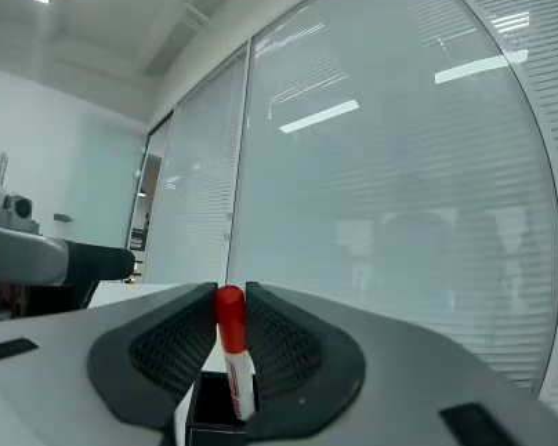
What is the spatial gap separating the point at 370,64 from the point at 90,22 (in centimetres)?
324.4

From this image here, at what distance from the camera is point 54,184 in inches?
56.27

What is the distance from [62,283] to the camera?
71mm

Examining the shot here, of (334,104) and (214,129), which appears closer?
(334,104)

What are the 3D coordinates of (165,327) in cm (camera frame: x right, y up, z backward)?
(-4.1, -4.2, -7.0)

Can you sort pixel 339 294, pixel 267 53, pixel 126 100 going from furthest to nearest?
1. pixel 126 100
2. pixel 267 53
3. pixel 339 294

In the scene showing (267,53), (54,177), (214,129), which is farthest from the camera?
(54,177)

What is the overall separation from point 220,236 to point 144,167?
2.016 m

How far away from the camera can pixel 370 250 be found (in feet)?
1.937

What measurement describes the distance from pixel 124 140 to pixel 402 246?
289.3 cm

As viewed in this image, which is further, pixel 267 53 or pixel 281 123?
pixel 267 53

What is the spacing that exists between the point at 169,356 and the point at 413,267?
0.594 m

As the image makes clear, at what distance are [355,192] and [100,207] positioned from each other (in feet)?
8.481

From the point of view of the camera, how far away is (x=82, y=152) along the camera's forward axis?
5.336 feet

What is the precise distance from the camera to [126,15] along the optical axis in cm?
124.6

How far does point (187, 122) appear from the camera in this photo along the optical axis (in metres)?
1.451

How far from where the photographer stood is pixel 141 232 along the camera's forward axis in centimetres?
225.6

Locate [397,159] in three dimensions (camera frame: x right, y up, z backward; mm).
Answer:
(342, 166, -559)

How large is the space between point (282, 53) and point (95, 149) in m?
2.368

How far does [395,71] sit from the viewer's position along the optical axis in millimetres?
548

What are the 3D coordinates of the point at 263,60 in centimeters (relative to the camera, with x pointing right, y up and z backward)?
(-5.1, 90.9, -95.5)

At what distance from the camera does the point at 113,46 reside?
1.605 metres

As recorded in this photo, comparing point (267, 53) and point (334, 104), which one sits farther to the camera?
point (267, 53)
